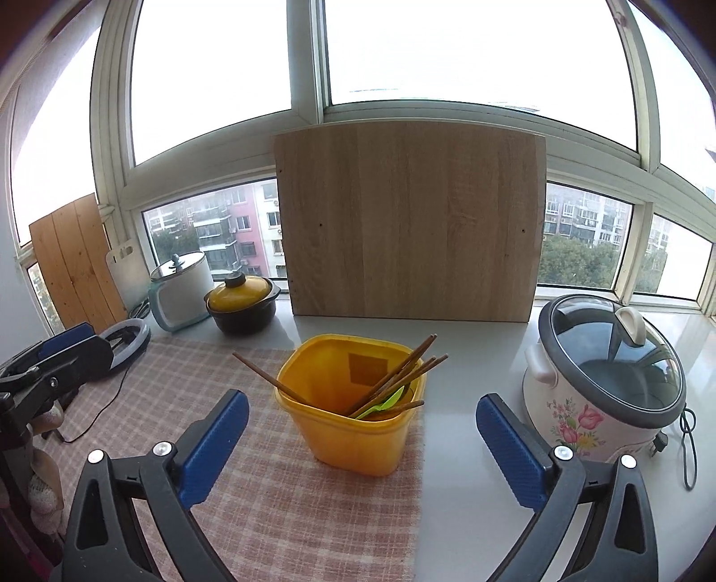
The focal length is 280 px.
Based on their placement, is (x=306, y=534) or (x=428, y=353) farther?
(x=428, y=353)

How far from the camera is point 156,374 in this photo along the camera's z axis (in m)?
0.472

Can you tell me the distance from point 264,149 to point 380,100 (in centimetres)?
27.8

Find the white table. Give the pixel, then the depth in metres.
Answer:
[474, 367], 0.461 metres

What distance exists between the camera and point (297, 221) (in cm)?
54.5

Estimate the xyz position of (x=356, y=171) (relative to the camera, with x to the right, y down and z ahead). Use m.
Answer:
(-0.007, -0.270, 0.483)

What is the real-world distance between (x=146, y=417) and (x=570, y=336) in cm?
73.2

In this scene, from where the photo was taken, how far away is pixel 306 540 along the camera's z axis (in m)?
0.230

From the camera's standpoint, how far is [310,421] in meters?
0.246

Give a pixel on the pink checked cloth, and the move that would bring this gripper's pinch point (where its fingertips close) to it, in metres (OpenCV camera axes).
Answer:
(188, 384), offset (-0.340, 0.107, 0.324)

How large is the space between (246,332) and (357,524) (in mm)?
460

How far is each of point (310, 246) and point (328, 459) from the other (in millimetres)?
418

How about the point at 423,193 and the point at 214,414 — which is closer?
the point at 214,414

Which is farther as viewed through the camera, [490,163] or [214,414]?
[490,163]

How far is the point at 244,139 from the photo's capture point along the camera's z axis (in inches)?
19.67

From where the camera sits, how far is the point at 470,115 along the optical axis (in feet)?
1.464

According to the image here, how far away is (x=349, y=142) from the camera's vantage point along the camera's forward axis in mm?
458

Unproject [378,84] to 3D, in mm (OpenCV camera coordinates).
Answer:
(40, -509, 462)

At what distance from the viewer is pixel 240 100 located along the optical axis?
0.476 m
